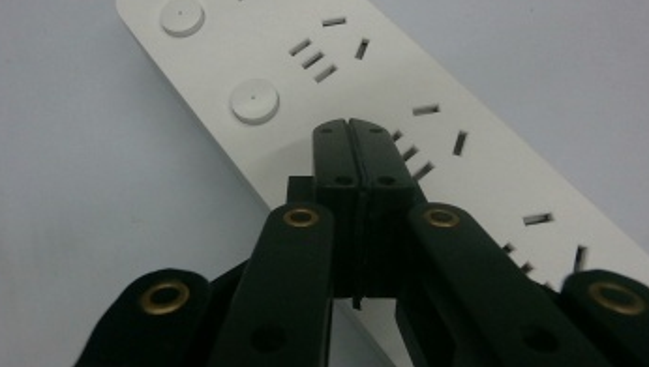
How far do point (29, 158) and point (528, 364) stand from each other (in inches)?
7.05

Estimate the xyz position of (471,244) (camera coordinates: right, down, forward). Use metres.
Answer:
(0.025, 0.010, 0.069)

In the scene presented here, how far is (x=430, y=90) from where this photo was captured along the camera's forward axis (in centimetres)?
12.0

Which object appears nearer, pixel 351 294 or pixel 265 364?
pixel 265 364

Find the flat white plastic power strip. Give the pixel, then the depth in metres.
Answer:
(314, 62), 0.126 metres

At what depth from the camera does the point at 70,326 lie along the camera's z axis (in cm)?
13.5

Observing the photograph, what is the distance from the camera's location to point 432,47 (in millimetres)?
163

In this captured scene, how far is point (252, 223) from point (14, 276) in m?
0.086

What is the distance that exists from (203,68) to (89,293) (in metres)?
0.086

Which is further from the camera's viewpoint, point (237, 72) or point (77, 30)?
point (77, 30)

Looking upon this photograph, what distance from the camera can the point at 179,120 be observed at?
15.8cm

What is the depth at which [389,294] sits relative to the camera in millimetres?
86

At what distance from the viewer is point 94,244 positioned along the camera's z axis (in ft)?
0.471

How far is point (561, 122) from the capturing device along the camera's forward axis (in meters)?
0.150

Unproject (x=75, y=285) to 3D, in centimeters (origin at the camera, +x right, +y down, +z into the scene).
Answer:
(-8.6, 3.5, 13.9)

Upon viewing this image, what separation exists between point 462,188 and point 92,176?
0.132m

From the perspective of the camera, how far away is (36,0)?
7.15 inches

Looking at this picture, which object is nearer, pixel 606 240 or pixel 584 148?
pixel 606 240
